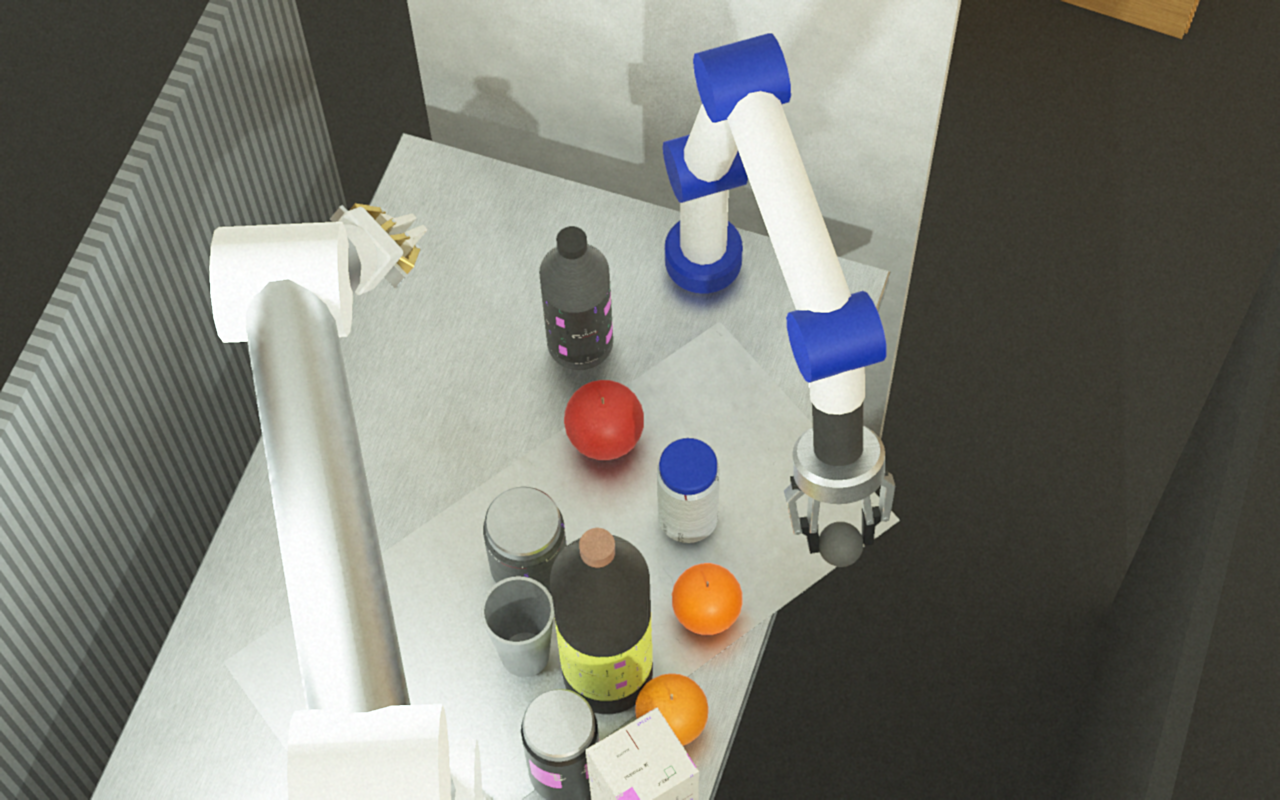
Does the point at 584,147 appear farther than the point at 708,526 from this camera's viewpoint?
Yes

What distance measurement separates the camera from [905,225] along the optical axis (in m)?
2.417

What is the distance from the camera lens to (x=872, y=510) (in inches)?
81.24

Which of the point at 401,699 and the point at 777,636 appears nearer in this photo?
the point at 401,699

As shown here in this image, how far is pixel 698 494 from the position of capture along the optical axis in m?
2.118

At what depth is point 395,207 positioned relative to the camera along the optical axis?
240.2 cm

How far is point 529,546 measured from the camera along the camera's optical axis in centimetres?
209.9

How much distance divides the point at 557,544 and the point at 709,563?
15.2cm

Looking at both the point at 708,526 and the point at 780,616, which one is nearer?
the point at 708,526

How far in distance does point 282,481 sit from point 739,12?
2.376 feet

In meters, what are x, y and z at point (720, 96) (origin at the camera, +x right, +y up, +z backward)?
(0.069, 0.259, -1.889)

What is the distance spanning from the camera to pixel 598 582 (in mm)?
1899

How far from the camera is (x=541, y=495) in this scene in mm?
2123

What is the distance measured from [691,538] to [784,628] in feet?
2.394

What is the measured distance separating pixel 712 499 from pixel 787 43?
461 millimetres

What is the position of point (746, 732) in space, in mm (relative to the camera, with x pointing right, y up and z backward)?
(136, -425, -2833)

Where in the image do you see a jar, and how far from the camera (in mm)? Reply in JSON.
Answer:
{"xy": [523, 535], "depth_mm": 2104}

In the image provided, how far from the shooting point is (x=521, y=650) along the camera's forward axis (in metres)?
2.064
